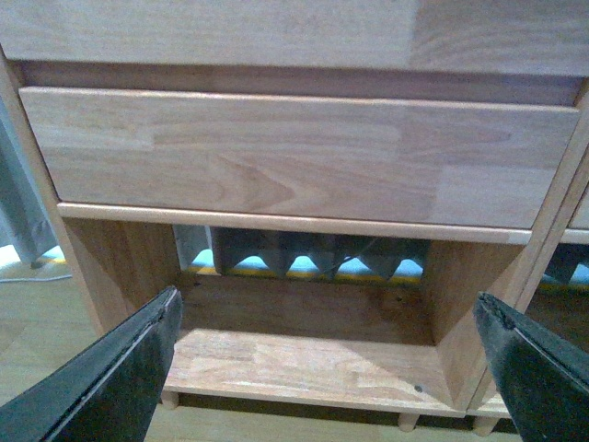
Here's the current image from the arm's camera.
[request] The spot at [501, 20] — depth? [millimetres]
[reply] 299 mm
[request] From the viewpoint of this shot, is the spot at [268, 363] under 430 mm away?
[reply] nope
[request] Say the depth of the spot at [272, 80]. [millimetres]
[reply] 342 mm
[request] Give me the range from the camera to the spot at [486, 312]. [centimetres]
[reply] 9.7 cm
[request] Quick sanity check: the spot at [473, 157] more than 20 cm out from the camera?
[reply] yep
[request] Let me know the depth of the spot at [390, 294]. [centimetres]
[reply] 86.9 cm
